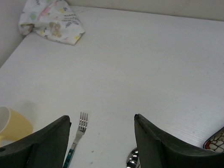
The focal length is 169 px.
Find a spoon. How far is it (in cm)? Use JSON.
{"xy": [131, 162], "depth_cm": 36.4}
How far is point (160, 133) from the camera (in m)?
0.097
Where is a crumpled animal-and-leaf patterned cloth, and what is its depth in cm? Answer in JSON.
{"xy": [51, 16], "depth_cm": 66.0}
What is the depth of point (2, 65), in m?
0.679
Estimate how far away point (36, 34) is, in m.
0.711
